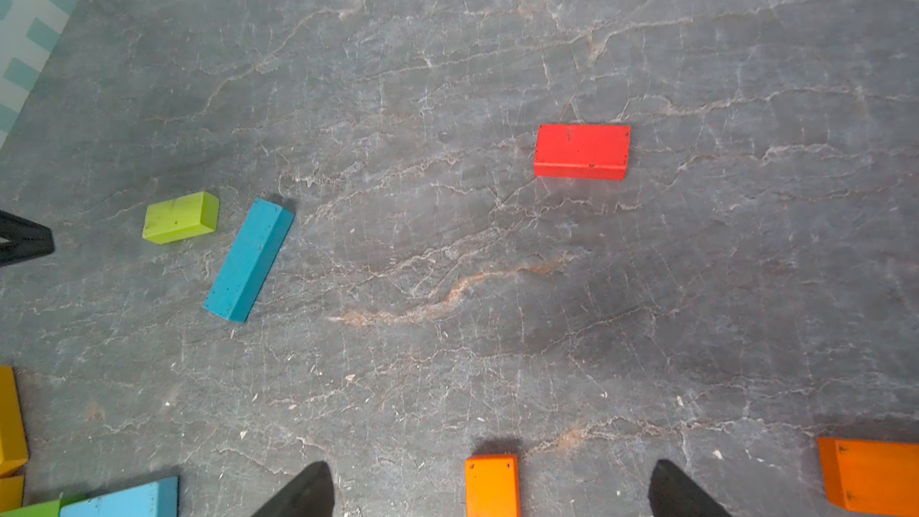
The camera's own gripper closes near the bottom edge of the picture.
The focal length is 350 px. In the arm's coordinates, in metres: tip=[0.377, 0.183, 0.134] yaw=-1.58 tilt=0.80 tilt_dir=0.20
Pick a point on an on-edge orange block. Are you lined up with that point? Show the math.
On-edge orange block: at (491, 501)
Spot straight below the gripper: (536, 448)
Error right in the picture ≈ -0.025 m
Error up in the picture ≈ -0.025 m
Picture right, in the arm's axes = (cos(yaw), sin(yaw)) = (cos(-1.58), sin(-1.58)) = (-0.009, -1.000)
Picture up, in the arm's axes = (-sin(yaw), cos(yaw)) = (1.000, -0.009)
Move = error right × picture right + error up × picture up = -0.025 × (-0.009, -1.000) + (-0.025) × (1.000, -0.009) = (-0.025, 0.025) m
Goal = tip + move = (0.377, 0.183) + (-0.025, 0.025) = (0.352, 0.208) m
Distance to move = √((-0.025)² + 0.025²) = 0.035 m
Lined up (within 0.02 m)? 0.035 ≥ 0.02, so no
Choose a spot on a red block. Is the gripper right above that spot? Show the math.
Red block: at (578, 151)
Spot straight below the gripper: (536, 448)
Error right in the picture ≈ 0.035 m
Error up in the picture ≈ 0.173 m
Picture right, in the arm's axes = (cos(yaw), sin(yaw)) = (cos(-1.58), sin(-1.58)) = (-0.009, -1.000)
Picture up, in the arm's axes = (-sin(yaw), cos(yaw)) = (1.000, -0.009)
Move = error right × picture right + error up × picture up = 0.035 × (-0.009, -1.000) + 0.173 × (1.000, -0.009) = (0.173, -0.037) m
Goal = tip + move = (0.377, 0.183) + (0.173, -0.037) = (0.550, 0.146) m
Distance to move = √(0.173² + (-0.037)²) = 0.177 m
Lined up (within 0.02 m)? 0.177 ≥ 0.02, so no
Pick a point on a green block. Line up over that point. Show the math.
Green block: at (182, 218)
Spot straight below the gripper: (536, 448)
Error right in the picture ≈ -0.295 m
Error up in the picture ≈ 0.162 m
Picture right, in the arm's axes = (cos(yaw), sin(yaw)) = (cos(-1.58), sin(-1.58)) = (-0.009, -1.000)
Picture up, in the arm's axes = (-sin(yaw), cos(yaw)) = (1.000, -0.009)
Move = error right × picture right + error up × picture up = -0.295 × (-0.009, -1.000) + 0.162 × (1.000, -0.009) = (0.165, 0.294) m
Goal = tip + move = (0.377, 0.183) + (0.165, 0.294) = (0.542, 0.477) m
Distance to move = √(0.165² + 0.294²) = 0.337 m
Lined up before moving (within 0.02 m)? 0.337 ≥ 0.02, so no
